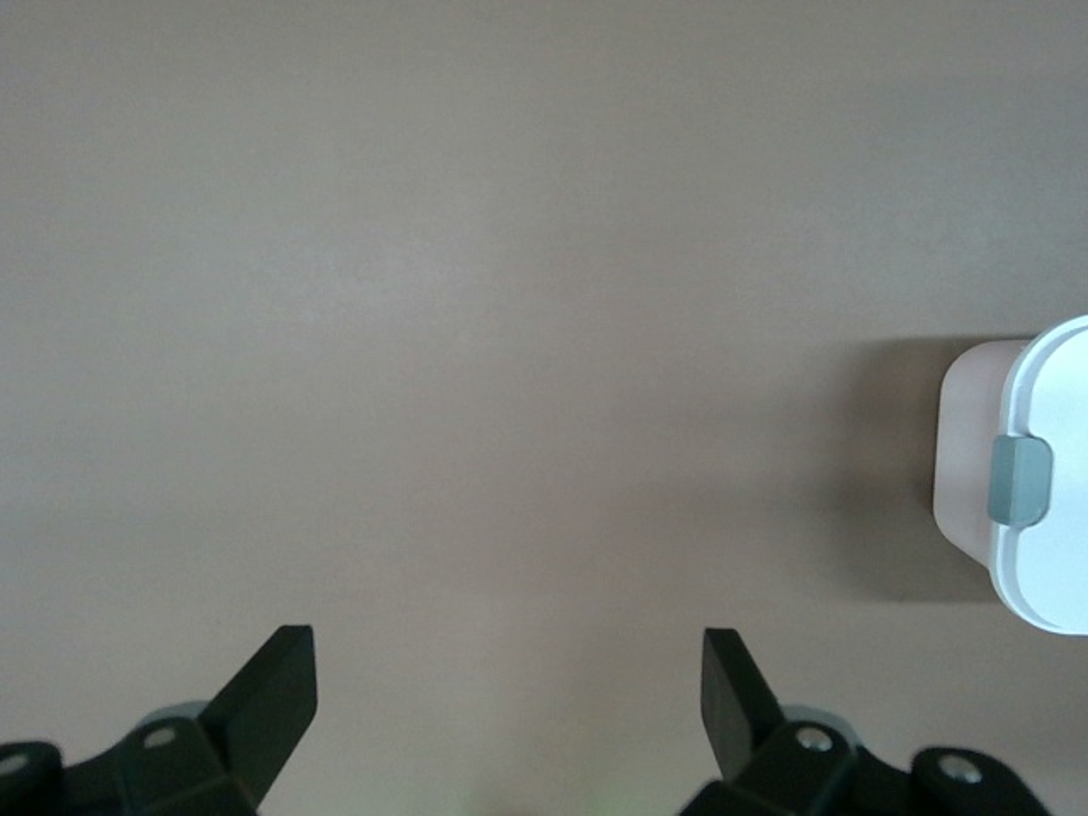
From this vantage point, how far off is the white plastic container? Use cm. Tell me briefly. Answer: Around 46.6cm.
